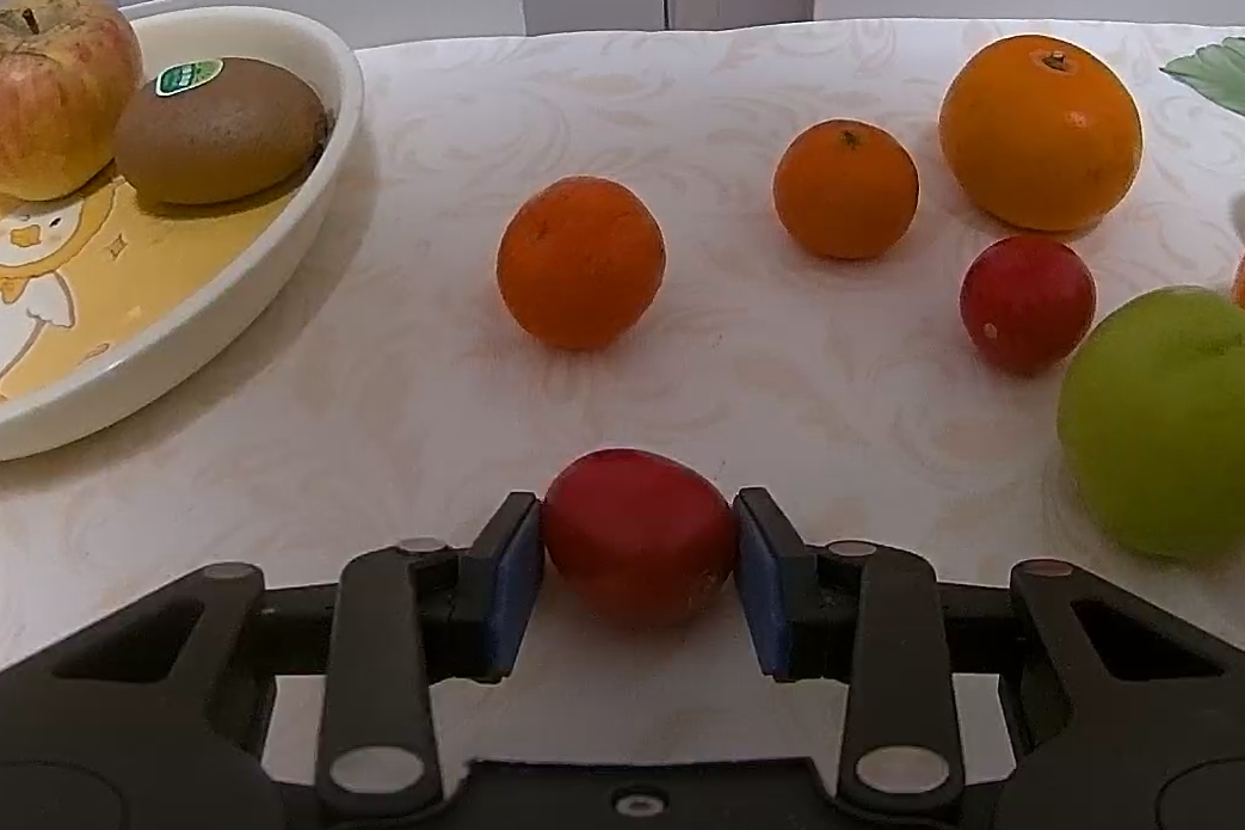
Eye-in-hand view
If you counted objects on each side of the photo's vertical midline, which side's count, right or left, would include the kiwi at pixel 205,133?
(A) right
(B) left

(B) left

Would the horizontal pixel coordinate of the centre be larger than that of the white oval dish at pixel 139,370?
(A) yes
(B) no

(A) yes

Suppose the robot picks up the apple at pixel 39,79, then the red fruit at pixel 642,538. Which way does its hand move between the picks, left or right?
(A) right
(B) left

(A) right

If the apple at pixel 39,79 were nudged slightly to the left from the camera's view, would the apple at pixel 39,79 and the red fruit at pixel 642,538 end up closer together or further apart?
(A) further apart
(B) closer together

(A) further apart

If you stood in front of the camera looking at it, would the white oval dish at pixel 139,370 be on your right?
(A) yes
(B) no

(A) yes

